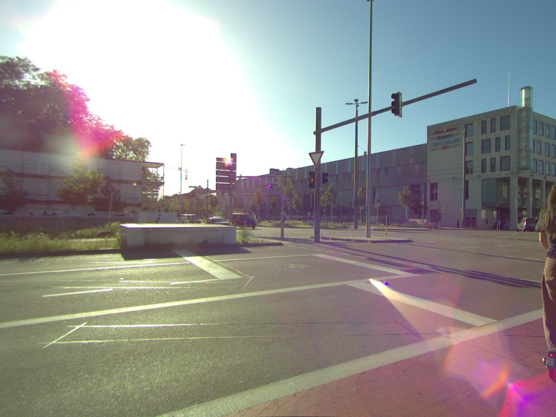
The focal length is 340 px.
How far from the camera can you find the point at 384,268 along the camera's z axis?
27.7 feet

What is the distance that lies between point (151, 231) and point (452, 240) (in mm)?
15184

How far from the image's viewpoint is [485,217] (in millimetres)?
63471

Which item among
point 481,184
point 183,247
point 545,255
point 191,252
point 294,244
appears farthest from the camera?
point 481,184

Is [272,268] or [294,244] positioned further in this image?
[294,244]

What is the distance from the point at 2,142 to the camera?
47.4 m

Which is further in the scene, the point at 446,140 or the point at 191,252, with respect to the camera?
the point at 446,140

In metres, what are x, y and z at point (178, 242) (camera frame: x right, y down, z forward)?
(-3.60, 1.20, 12.70)

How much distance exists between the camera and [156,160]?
48.3 meters

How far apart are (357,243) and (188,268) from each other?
8414 mm

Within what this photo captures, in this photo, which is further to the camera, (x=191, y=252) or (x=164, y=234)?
(x=164, y=234)

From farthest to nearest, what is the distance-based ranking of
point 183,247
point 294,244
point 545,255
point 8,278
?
point 294,244
point 183,247
point 8,278
point 545,255

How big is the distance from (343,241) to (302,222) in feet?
104

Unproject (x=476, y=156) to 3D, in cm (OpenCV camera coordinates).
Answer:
(3788, -946, 6278)

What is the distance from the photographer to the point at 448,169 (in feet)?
222

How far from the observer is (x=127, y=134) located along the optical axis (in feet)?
216

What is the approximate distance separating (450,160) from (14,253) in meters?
71.9

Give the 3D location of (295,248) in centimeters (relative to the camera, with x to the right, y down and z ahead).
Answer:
(64, 137, 1227)

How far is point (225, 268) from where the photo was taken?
8.36 m

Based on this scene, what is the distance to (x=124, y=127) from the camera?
6823 cm

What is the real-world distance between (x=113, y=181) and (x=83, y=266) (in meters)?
41.0

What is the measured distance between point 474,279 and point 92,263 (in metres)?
9.18

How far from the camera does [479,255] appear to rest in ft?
36.8
